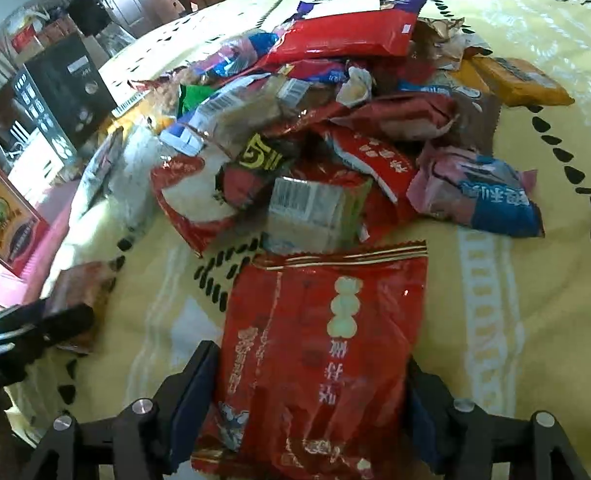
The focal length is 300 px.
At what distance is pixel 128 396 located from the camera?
0.415 ft

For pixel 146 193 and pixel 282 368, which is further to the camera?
pixel 146 193

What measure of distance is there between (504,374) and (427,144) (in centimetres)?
12.2

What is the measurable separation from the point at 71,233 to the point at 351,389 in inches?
12.16

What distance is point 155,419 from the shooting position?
64 millimetres

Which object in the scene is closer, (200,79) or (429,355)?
(429,355)

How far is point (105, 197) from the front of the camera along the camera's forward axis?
9.74 inches

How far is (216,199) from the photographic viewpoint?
16.0cm

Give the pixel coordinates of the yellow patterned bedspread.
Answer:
[572, 336]

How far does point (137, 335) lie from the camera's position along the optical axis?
151 millimetres

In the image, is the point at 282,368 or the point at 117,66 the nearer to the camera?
the point at 282,368

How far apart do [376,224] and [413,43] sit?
6.53 inches

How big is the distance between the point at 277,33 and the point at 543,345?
0.29 meters

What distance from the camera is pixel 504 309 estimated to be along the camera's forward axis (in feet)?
0.34

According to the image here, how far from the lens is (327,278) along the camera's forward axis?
10.2 cm

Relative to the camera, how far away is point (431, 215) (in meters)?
0.13

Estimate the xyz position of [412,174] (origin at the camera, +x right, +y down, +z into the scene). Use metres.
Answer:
(0.057, -0.033, 0.137)

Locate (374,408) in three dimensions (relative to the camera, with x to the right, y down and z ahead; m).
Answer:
(0.023, 0.049, 0.075)
